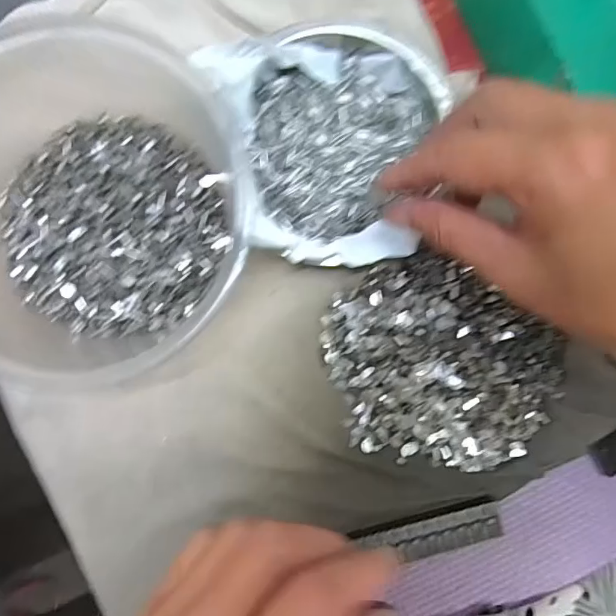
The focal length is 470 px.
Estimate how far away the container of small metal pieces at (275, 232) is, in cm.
24.6
